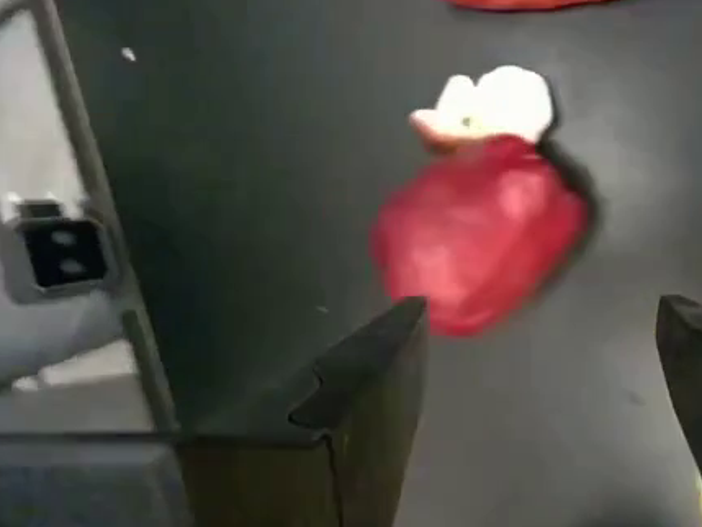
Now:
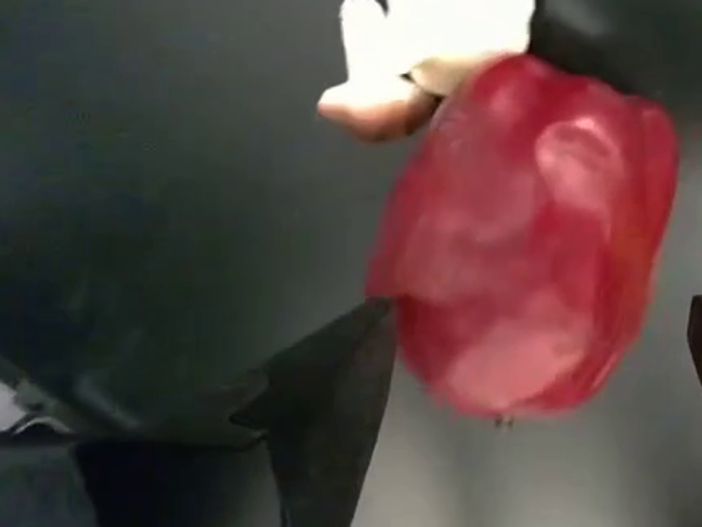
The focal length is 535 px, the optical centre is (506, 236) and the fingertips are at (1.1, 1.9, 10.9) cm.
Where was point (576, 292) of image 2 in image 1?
[484, 258]
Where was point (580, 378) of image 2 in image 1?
[463, 307]
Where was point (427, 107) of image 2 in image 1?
[465, 142]
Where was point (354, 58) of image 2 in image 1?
[444, 101]
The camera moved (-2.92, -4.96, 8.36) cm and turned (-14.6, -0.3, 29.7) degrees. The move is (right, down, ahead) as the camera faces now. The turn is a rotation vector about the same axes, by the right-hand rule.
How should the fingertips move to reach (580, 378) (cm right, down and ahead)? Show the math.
Same point in image 1: (463, 307)
Lens distortion: small
Corrected for the turn = (463, 307) rotated by (14.6, 0.3, -29.7) degrees = (472, 187)
Parallax in y = 187 - 378 = -191 px
Pixels from centre = 187 - 236 = -49 px
Depth = (focal length * move down - pixels from centre * move ahead) / parallax = (535 * (-4.96) - (-49) * 8.36) / (-191) = (-2653.6 - (-409.64)) / (-191) = -2243.96 / (-191) = 11.7 cm
Right of the camera = (x - centre x) * depth / focal length = (580 - 506) * 11.7 / 535 = 1.6 cm
Down from the camera = (y - centre y) * depth / focal length = (378 - 236) * 11.7 / 535 = 3.1 cm
Offset = (right, down, depth) - fingertips = (1.6, 3.1, 11.7) - (1.1, 1.9, 10.9) = (0.5, 1.2, 0.8) cm
Between the fingers? maybe
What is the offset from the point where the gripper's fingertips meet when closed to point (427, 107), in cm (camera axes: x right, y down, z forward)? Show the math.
Same point in image 1: (465, 142)
Lens distortion: small
Corrected for the turn = (465, 142) rotated by (14.6, 0.3, -29.7) degrees = (384, 34)
Parallax in y = 34 - 107 = -73 px
Pixels from centre = 34 - 236 = -202 px
Depth = (focal length * move down - pixels from centre * move ahead) / parallax = (535 * (-4.96) - (-202) * 8.36) / (-73) = (-2653.6 - (-1688.72)) / (-73) = -964.88 / (-73) = 13.2 cm
Right of the camera = (x - centre x) * depth / focal length = (427 - 506) * 13.2 / 535 = -1.9 cm
Down from the camera = (y - centre y) * depth / focal length = (107 - 236) * 13.2 / 535 = -3.2 cm
Offset = (right, down, depth) - fingertips = (-1.9, -3.2, 13.2) - (1.1, 1.9, 10.9) = (-3.0, -5.1, 2.3) cm
Between the fingers? no
